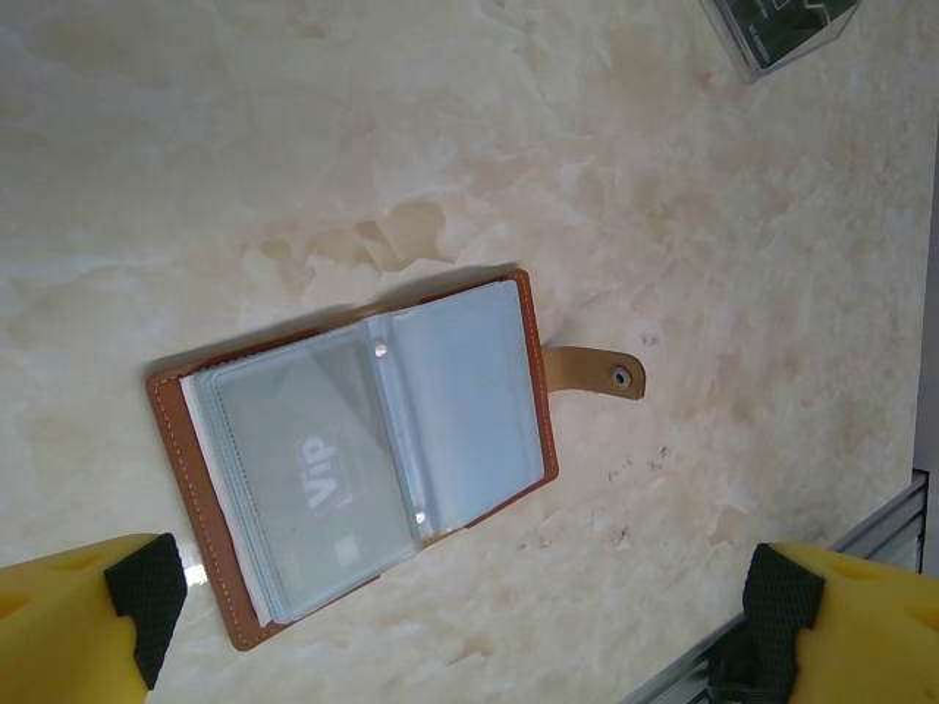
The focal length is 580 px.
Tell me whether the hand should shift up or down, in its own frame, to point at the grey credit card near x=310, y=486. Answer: down
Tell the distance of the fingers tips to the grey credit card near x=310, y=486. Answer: 12 centimeters
